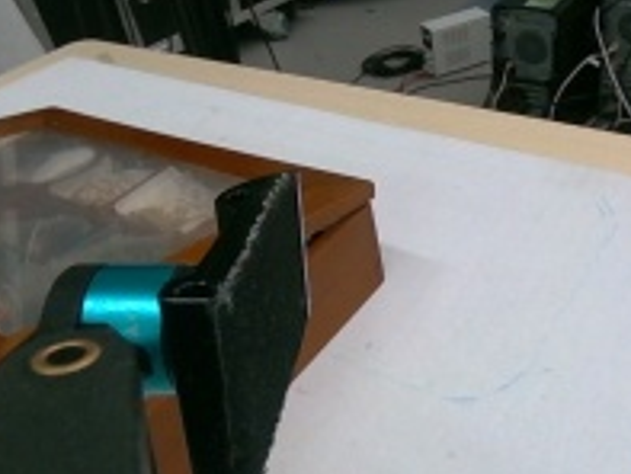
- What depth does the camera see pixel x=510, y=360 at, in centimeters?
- Approximately 31.2 cm.
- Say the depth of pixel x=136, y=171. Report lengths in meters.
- That's 0.419 m.
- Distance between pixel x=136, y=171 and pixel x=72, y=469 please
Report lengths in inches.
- It's about 14.7 in.
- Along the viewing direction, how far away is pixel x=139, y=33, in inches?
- 82.3 in or so.
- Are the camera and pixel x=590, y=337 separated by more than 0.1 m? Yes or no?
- Yes
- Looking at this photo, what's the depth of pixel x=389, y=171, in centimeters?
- It's roughly 46.5 cm from the lens.
